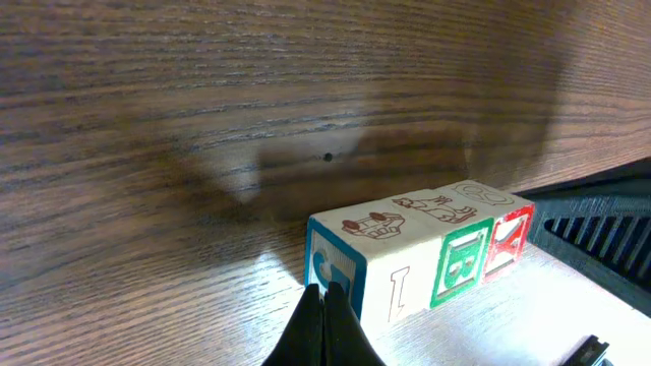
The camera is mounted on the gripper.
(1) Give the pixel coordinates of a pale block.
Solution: <392, 275>
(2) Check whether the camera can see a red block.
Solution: yep
